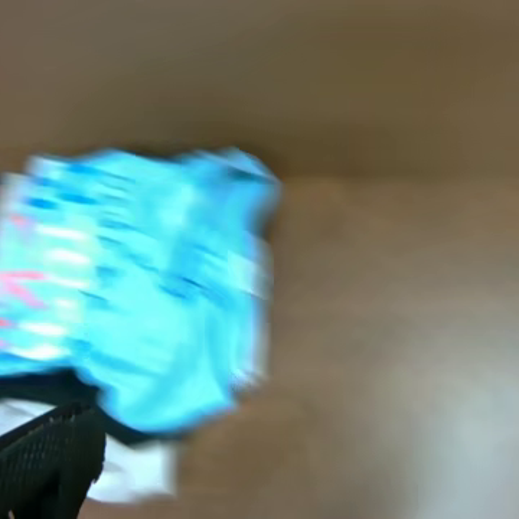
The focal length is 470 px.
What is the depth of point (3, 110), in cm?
43.7
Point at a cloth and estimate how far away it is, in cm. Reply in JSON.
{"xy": [120, 294], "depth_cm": 36.4}
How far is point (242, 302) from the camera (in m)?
0.384
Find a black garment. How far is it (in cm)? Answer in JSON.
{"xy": [55, 388], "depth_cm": 37.9}
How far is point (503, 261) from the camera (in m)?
0.475
